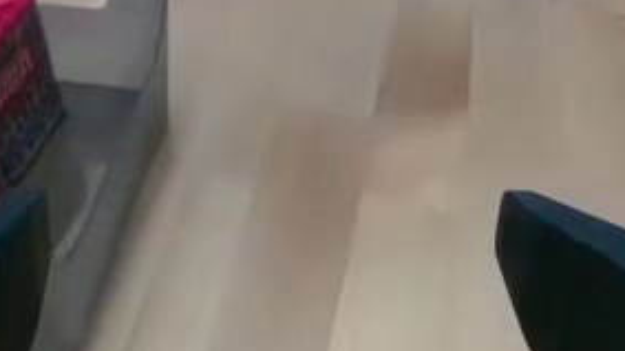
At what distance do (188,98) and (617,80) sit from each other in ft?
0.764

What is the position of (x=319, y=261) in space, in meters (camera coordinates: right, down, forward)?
(0.001, 0.038, 0.331)

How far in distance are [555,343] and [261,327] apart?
0.721 feet

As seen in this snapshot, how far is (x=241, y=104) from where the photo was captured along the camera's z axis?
15.36 inches

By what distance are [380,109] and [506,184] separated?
0.074 m

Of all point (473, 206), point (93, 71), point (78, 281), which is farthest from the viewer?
point (93, 71)

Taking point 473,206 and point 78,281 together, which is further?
point 473,206

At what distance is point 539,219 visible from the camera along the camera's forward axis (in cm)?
10.1

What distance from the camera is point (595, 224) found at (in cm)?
9.9

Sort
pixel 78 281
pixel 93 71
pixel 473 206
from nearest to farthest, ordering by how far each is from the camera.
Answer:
pixel 78 281 → pixel 473 206 → pixel 93 71

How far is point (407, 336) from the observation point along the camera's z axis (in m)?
0.311

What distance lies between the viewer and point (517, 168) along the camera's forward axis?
372 millimetres

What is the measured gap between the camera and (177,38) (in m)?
0.423

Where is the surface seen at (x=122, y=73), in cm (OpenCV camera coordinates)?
(-10.6, -5.6, 38.3)

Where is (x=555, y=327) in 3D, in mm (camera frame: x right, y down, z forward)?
(30, 19, 99)

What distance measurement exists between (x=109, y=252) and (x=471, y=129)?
195mm

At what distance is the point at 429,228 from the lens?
0.347m

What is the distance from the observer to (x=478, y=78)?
16.20 inches

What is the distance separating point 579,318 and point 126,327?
0.242 meters

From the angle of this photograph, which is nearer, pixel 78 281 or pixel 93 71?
pixel 78 281

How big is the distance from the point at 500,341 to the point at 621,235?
0.750ft

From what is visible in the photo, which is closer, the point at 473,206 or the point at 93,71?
the point at 473,206

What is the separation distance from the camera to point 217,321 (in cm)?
30.9
